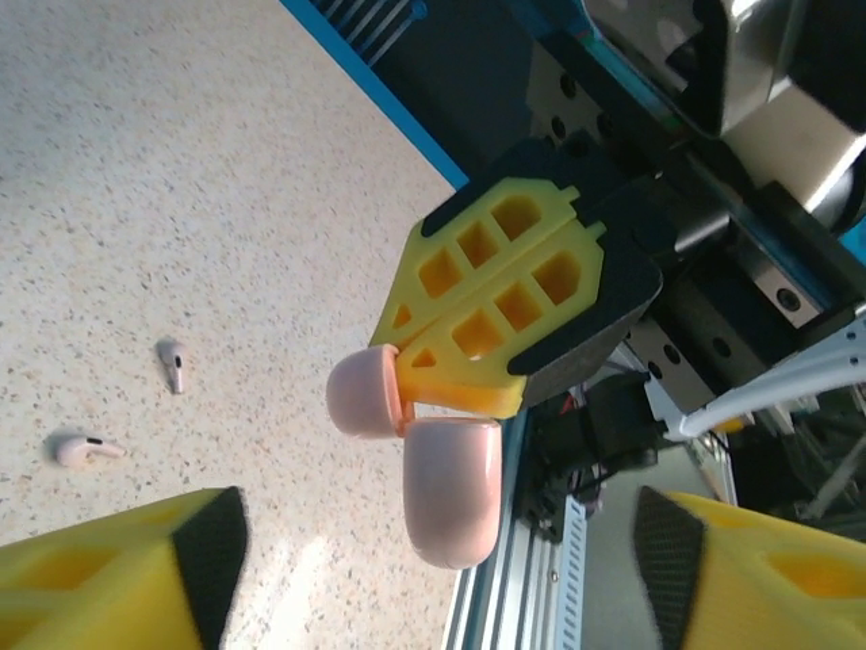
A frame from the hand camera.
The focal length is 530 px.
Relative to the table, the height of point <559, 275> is 27.8 centimetres.
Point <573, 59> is 29.9 centimetres above the table.
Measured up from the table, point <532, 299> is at 27.3 centimetres.
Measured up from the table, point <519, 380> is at 26.5 centimetres.
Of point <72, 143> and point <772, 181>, point <772, 181> is higher.
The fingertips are 26.0 centimetres off the table.
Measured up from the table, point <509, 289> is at 26.9 centimetres.
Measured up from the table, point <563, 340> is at 27.7 centimetres.
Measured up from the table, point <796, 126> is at 33.2 centimetres.
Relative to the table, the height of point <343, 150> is 0.0 centimetres.
